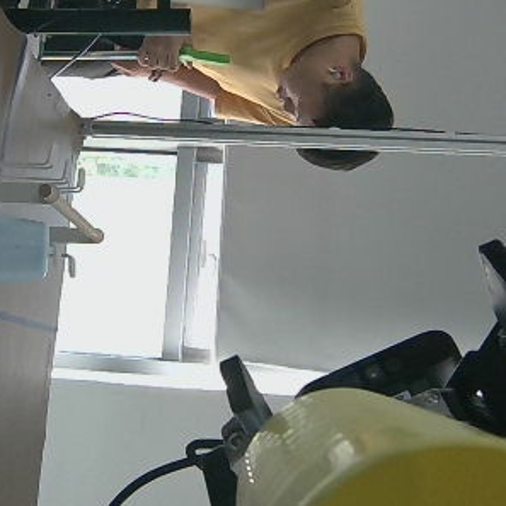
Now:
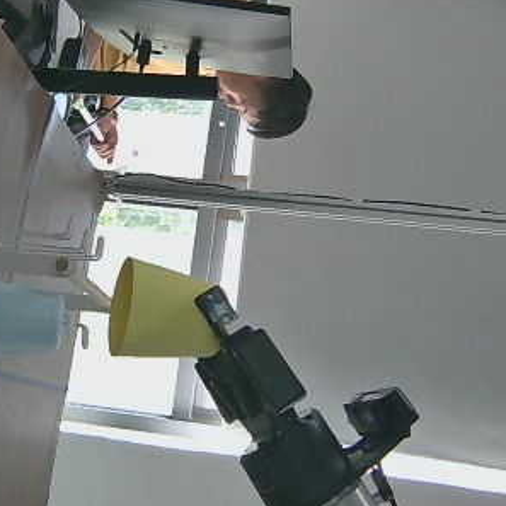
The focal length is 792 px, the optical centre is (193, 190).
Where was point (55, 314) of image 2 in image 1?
[41, 242]
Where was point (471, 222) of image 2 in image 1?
[445, 143]
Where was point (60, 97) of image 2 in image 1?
[32, 37]
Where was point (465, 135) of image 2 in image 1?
[440, 65]
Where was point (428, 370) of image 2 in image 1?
[410, 298]
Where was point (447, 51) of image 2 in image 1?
out of view
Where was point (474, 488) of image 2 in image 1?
hidden
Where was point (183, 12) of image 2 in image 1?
out of view
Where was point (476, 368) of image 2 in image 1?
[456, 294]
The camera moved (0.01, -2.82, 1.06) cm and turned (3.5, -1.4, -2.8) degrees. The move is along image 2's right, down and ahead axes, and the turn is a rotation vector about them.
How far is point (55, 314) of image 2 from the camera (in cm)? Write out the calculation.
Same point in image 1: (41, 242)
Lens distortion: small
Without the rotation = (41, 242) rotated by (-3.5, 1.4, 2.8) degrees = (57, 283)
Parallax in y = 283 - 314 = -31 px
Pixels from centre = 283 - 190 = 93 px
Depth = (focal length × move down - pixels from centre × move ahead) / parallax = (792 × (-2.82) - 93 × 1.06) / (-31) = (-2233.44 - 98.58) / (-31) = -2332.02 / (-31) = 75.2 cm
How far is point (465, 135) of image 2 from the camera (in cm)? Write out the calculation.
Same point in image 1: (440, 65)
Lens distortion: small
Without the rotation = (440, 65) rotated by (-3.5, 1.4, 2.8) degrees = (464, 126)
Parallax in y = 126 - 135 = -9 px, too small to triangulate
Depth ≈ 269.7 cm
